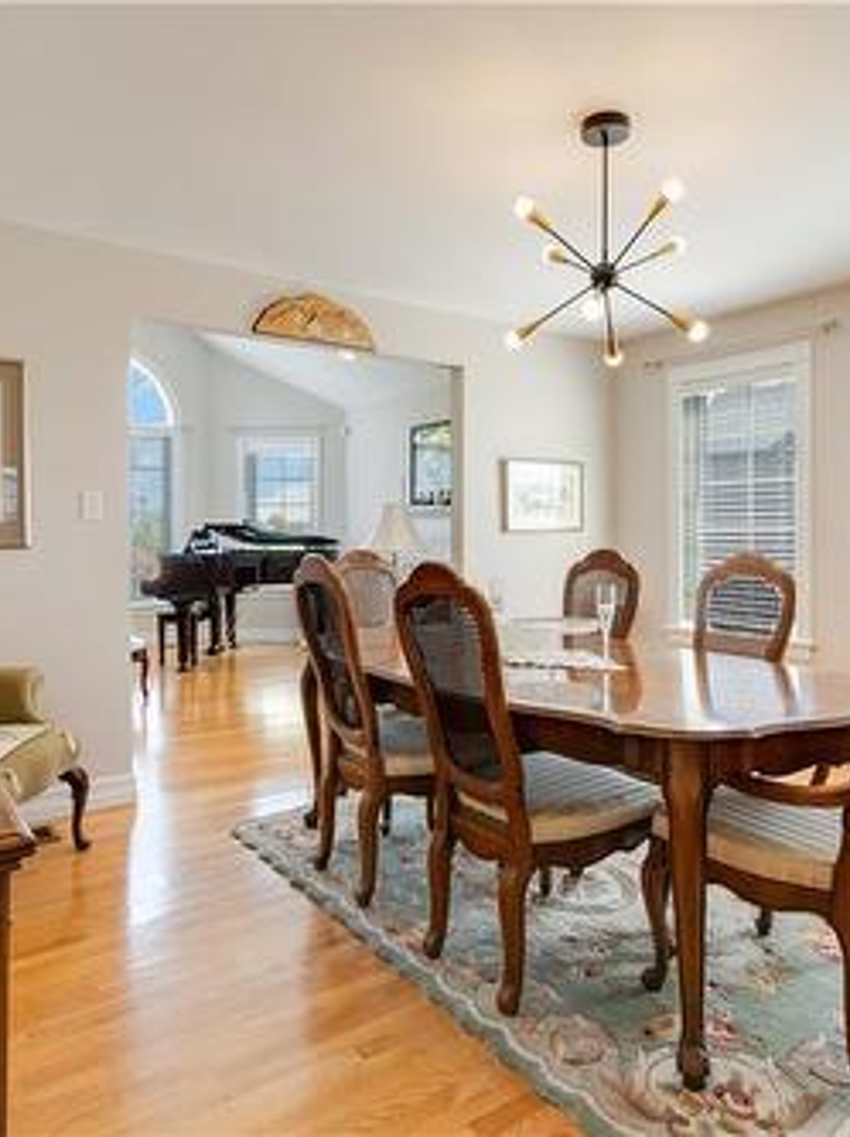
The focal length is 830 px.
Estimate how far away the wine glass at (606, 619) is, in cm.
359.8
